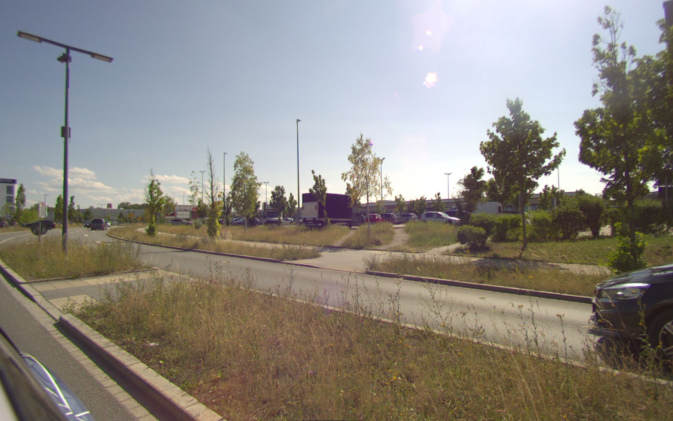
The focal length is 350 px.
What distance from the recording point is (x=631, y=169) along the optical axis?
743cm

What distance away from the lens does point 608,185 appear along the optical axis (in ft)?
25.0

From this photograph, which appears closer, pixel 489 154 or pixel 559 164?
pixel 559 164

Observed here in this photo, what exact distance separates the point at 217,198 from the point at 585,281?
56.9ft

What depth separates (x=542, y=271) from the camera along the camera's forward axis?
9.52m

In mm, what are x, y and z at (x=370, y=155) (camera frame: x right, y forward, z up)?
(2485, 21976, 3297)

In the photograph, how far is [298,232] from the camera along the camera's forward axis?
2823cm

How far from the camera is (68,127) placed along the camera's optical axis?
1155cm

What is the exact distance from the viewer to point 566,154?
47.0 ft

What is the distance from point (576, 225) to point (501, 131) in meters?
6.11

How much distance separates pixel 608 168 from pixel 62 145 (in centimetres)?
1528

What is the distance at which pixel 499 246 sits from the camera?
16.6 metres

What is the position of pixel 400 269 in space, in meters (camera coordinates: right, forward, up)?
(2.07, 10.54, -1.76)

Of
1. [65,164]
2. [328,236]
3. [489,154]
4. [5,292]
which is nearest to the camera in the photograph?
[5,292]

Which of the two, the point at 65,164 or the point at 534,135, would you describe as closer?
the point at 65,164

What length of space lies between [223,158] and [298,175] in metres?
20.8

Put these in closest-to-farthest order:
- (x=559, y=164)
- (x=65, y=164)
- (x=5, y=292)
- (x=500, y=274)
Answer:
(x=5, y=292)
(x=500, y=274)
(x=65, y=164)
(x=559, y=164)

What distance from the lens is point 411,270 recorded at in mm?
10570

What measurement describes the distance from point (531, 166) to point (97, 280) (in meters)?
15.6

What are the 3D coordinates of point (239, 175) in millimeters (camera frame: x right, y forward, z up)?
(-7955, 30160, 2834)

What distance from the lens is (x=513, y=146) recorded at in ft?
47.7

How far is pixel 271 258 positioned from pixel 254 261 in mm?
655

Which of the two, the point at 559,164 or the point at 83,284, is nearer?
the point at 83,284
